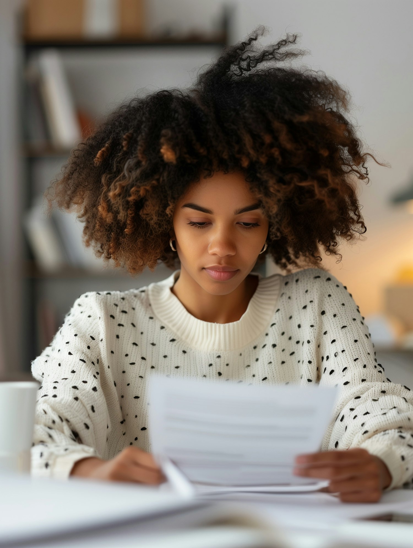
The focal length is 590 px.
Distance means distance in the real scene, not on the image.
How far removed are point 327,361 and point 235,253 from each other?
30 centimetres

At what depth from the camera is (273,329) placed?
119 centimetres

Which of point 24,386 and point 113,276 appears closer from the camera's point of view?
point 24,386

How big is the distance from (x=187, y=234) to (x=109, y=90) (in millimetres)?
2038

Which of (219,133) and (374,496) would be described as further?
(219,133)

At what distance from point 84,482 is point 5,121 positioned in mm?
2540

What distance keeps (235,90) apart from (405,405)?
60 centimetres

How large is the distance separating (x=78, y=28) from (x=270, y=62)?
192 centimetres

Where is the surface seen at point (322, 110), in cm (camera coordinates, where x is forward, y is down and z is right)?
(100, -28, 20)

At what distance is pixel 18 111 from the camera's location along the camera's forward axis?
2707mm

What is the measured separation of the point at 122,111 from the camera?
1079mm

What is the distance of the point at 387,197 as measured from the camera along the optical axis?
2873 mm

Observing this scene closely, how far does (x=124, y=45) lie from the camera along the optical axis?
276cm

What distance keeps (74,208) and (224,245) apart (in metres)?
0.39

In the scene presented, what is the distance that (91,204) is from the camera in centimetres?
114

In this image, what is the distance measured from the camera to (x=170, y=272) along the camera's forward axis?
2.80 metres

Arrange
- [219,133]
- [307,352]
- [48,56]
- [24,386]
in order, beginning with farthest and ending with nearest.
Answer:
[48,56], [307,352], [219,133], [24,386]

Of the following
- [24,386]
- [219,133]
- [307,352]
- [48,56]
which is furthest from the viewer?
[48,56]

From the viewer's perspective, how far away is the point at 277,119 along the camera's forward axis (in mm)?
960

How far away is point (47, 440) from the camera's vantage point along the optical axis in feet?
2.55

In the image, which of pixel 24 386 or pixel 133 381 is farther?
pixel 133 381

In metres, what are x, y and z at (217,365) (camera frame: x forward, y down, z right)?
(1.14, 0.18, 0.02)

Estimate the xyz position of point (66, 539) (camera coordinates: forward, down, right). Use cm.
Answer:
(37, 16, -9)
